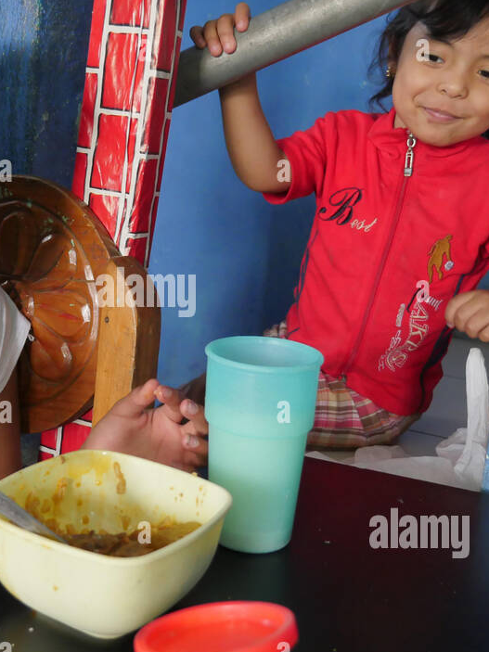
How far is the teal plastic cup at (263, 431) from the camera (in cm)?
80.1
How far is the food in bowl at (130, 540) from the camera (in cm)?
77.2
